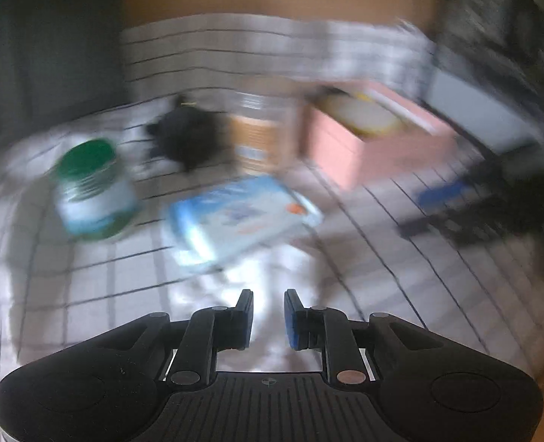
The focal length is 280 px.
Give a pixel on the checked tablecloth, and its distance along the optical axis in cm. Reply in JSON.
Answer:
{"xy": [79, 281], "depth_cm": 20.8}

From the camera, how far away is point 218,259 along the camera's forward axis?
237 millimetres

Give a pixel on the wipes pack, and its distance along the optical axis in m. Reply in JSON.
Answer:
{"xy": [237, 217], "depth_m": 0.255}

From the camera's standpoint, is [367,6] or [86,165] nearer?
[86,165]

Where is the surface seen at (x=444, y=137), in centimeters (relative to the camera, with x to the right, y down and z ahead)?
(23.6, -11.6, 32.1)

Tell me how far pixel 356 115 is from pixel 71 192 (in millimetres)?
336

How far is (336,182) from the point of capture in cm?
31.9

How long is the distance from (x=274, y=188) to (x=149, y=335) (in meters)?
0.226

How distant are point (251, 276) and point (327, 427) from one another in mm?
188

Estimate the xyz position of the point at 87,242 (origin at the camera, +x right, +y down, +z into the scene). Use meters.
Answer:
(-0.171, 0.019, 0.220)

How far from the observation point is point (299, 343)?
99mm

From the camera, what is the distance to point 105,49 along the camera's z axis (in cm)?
22.2

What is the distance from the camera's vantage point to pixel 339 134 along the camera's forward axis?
28.7 cm

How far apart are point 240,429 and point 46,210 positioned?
322 mm

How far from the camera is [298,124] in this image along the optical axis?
11.92 inches

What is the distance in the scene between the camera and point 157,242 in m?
0.247

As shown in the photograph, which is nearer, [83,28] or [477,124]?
[83,28]

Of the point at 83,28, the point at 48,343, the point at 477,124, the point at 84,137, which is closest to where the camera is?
the point at 48,343

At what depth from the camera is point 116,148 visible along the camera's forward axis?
21.6 centimetres
